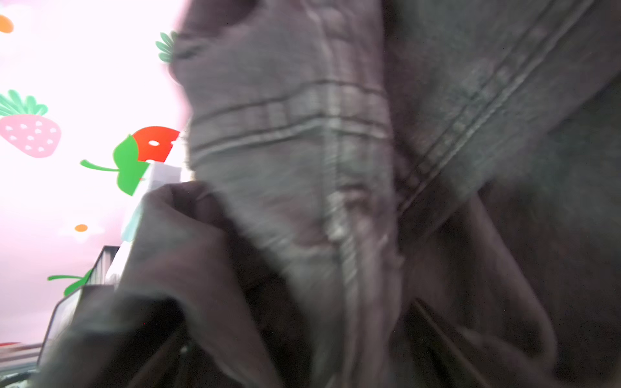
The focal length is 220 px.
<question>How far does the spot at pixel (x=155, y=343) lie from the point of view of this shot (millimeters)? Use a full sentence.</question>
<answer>From where the picture was taken, the spot at pixel (x=155, y=343) is about 64 millimetres away.</answer>
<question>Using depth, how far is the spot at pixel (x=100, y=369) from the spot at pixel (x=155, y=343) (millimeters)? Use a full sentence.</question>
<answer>The Euclidean distance from the spot at pixel (x=100, y=369) to the spot at pixel (x=155, y=343) measures 13 millimetres.</answer>
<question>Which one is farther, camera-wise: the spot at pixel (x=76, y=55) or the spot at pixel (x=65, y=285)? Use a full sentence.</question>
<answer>For the spot at pixel (x=76, y=55) versus the spot at pixel (x=65, y=285), the deeper object is the spot at pixel (x=65, y=285).</answer>
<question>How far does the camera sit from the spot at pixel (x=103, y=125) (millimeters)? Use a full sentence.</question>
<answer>The estimated depth of the spot at pixel (x=103, y=125) from the camera is 373 millimetres.</answer>
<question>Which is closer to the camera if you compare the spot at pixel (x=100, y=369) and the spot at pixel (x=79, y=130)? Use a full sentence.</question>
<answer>Out of the spot at pixel (x=100, y=369) and the spot at pixel (x=79, y=130), closest to the camera is the spot at pixel (x=100, y=369).</answer>
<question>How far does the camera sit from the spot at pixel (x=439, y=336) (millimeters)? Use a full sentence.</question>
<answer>From the look of it, the spot at pixel (x=439, y=336) is 73 millimetres from the camera.</answer>
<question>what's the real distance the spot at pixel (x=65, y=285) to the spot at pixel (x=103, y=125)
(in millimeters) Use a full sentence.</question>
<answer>The distance of the spot at pixel (x=65, y=285) from the spot at pixel (x=103, y=125) is about 364 millimetres.</answer>
